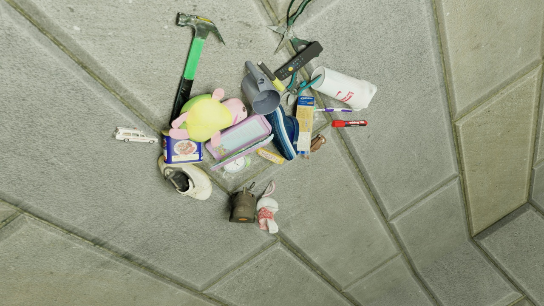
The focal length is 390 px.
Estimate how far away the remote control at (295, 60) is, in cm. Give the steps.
Edge pixels: (278, 78), (320, 44)
Real size across the view ~ 15.4 cm
Size in pixels = sqrt((320 - 278)**2 + (78 - 44)**2) = 54 px
Distance from the camera = focal length * real size / size in pixels = 390 * 15.4 / 54 = 111.2 cm
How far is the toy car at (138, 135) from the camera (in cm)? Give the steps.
Edge pixels: (113, 134), (157, 138)
Real size across the view ~ 12.1 cm
Size in pixels = sqrt((157 - 113)**2 + (138 - 134)**2) = 44 px
Distance from the camera = focal length * real size / size in pixels = 390 * 12.1 / 44 = 107.2 cm
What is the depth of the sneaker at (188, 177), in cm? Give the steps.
Edge pixels: (160, 171), (211, 186)
Real size across the view ~ 16.8 cm
Size in pixels = sqrt((211 - 160)**2 + (186 - 171)**2) = 53 px
Distance from the camera = focal length * real size / size in pixels = 390 * 16.8 / 53 = 123.6 cm
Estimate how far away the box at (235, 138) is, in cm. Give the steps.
Edge pixels: (210, 153), (270, 124)
Real size across the view ~ 19.4 cm
Size in pixels = sqrt((270 - 210)**2 + (153 - 124)**2) = 67 px
Distance from the camera = focal length * real size / size in pixels = 390 * 19.4 / 67 = 112.9 cm
